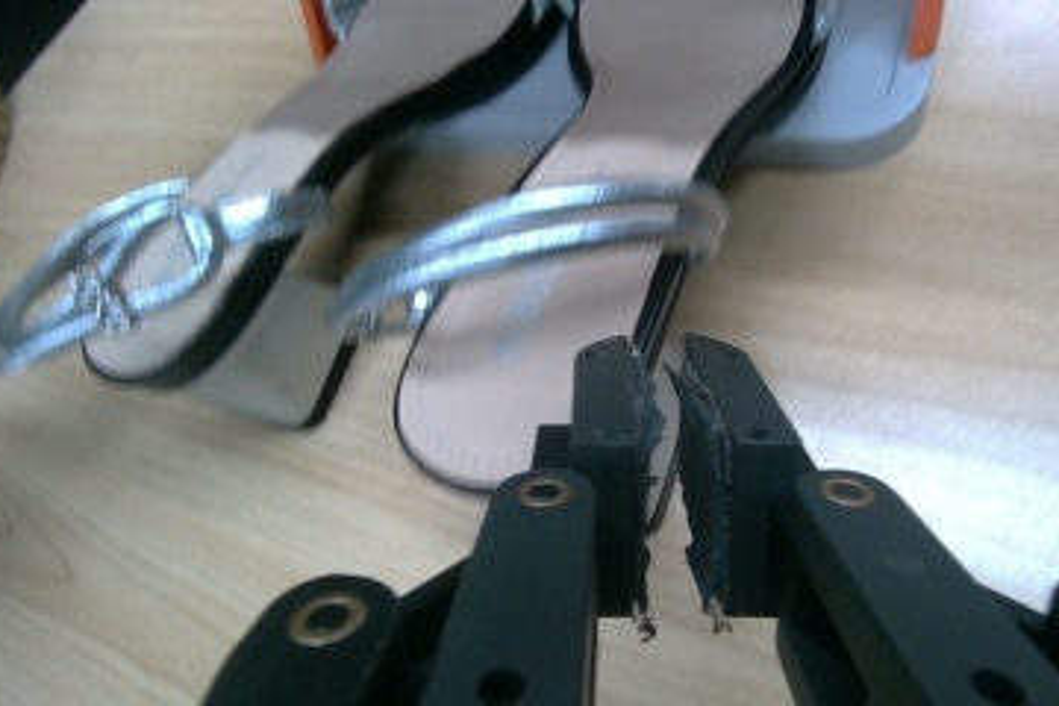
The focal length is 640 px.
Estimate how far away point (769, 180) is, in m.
0.192
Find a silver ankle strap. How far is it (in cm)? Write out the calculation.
Location: (548, 222)
Endpoints: (342, 290), (722, 200)
Size in pixels = sqrt((722 - 342)^2 + (290 - 200)^2) = 391 px
Actual size: about 6.1 cm
Distance = focal length * actual size / size in pixels = 640 * 6.1 / 391 = 10.0 cm
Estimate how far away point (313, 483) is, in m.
0.198
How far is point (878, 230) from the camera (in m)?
0.175
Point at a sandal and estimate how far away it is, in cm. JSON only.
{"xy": [242, 333], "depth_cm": 17.6}
